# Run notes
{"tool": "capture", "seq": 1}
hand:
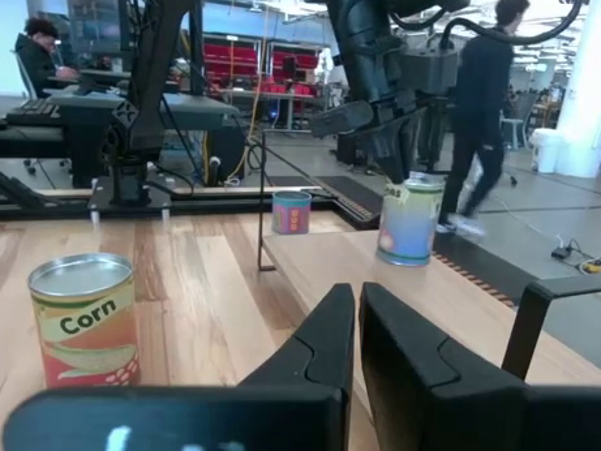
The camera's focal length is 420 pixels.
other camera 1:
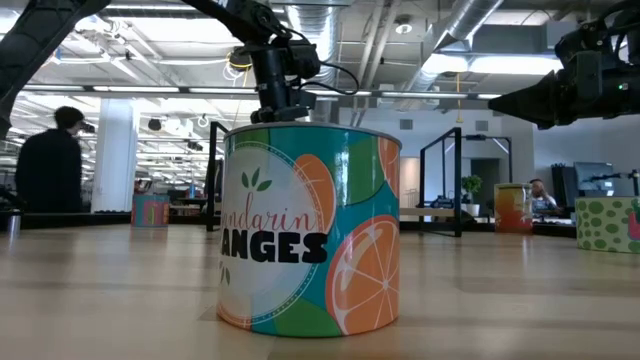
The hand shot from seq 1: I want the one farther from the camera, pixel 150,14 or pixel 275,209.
pixel 275,209
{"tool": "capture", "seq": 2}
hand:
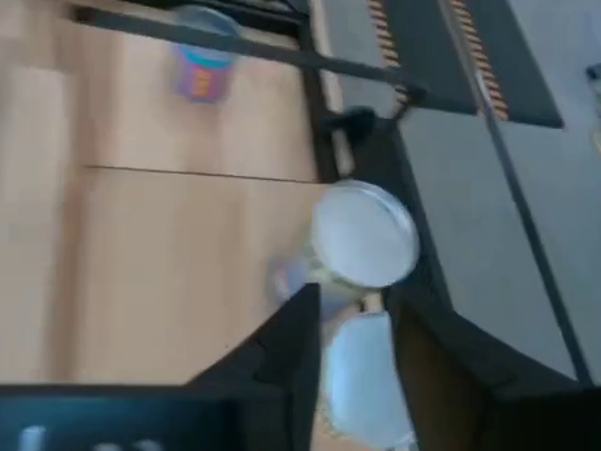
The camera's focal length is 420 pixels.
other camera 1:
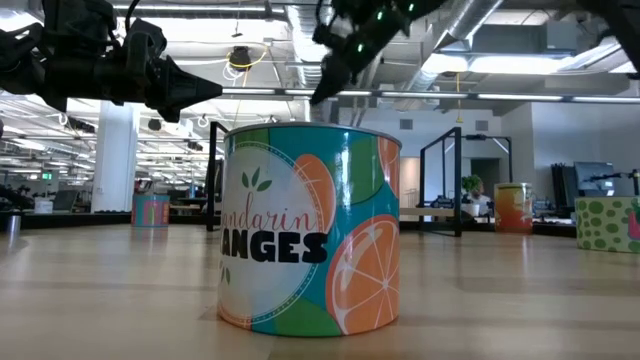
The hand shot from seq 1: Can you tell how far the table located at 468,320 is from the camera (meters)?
about 0.395 m
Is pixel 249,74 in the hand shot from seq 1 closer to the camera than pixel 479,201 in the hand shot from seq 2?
no
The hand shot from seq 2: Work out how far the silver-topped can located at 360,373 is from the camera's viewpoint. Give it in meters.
about 0.218 m
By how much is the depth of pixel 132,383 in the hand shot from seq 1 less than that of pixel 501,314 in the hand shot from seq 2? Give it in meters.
0.973 m
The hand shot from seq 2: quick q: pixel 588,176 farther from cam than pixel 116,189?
yes
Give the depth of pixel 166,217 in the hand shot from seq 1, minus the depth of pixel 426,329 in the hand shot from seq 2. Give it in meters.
0.660 m
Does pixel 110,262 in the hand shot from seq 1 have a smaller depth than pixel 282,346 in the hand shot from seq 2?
no
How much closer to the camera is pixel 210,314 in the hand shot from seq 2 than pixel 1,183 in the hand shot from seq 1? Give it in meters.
0.382 m
